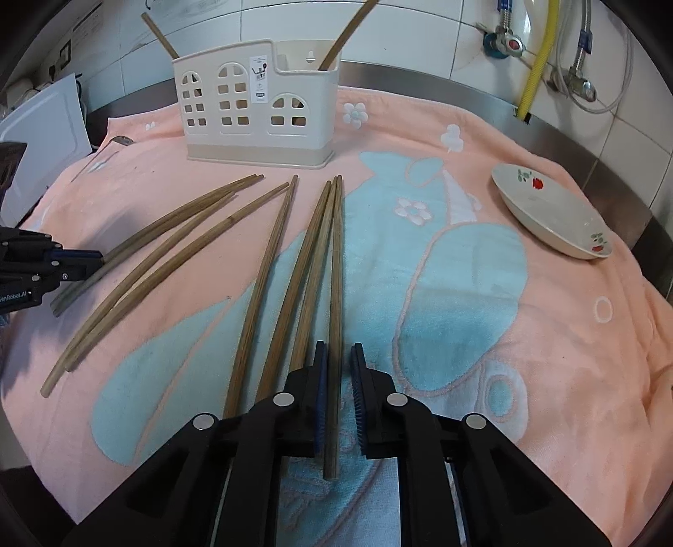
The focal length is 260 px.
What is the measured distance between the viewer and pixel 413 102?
0.28 meters

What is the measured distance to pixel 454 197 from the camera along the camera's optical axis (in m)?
0.24

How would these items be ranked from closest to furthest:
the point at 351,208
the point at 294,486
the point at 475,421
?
the point at 475,421, the point at 294,486, the point at 351,208

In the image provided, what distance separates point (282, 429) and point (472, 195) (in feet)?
0.96

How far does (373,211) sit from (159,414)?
208mm

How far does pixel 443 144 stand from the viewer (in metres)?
0.31

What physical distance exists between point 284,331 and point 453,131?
1.156 feet

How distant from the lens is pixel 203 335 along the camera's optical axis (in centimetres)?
12.8

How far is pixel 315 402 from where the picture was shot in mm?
74

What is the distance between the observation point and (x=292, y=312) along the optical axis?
0.14m

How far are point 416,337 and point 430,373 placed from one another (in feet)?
0.07

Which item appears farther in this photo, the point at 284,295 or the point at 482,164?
the point at 482,164

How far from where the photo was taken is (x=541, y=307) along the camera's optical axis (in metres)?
0.15

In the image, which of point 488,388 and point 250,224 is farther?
point 250,224

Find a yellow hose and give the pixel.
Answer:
[541, 62]

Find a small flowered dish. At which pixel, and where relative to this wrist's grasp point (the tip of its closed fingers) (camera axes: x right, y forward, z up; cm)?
(551, 211), offset (28.8, 11.7, 13.7)

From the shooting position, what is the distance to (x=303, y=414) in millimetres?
69

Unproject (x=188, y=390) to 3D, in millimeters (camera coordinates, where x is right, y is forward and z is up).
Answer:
(-74, 108, -52)

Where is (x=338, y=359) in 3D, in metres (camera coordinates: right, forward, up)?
(0.001, 0.122, -0.036)
